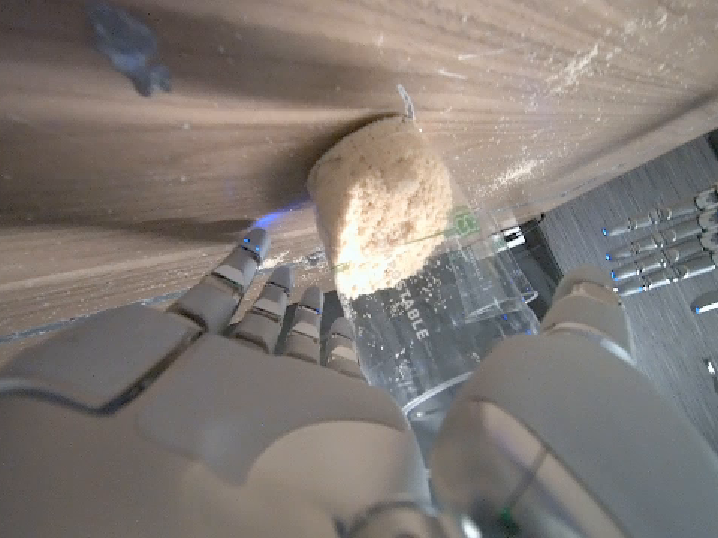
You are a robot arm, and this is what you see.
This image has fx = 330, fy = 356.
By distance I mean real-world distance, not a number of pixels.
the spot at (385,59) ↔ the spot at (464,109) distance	7.6 centimetres
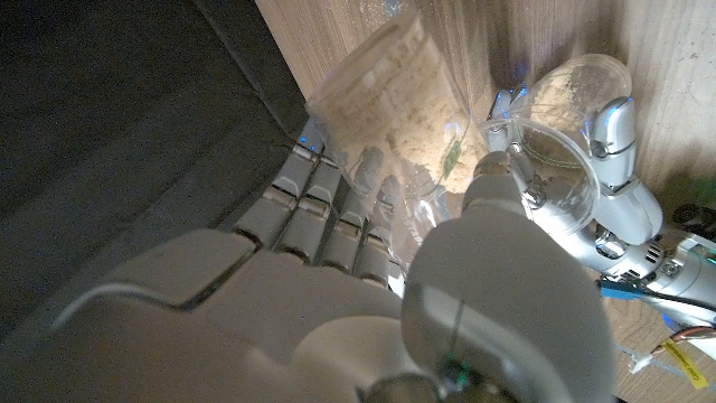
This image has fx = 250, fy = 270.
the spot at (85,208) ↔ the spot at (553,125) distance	52.6 centimetres
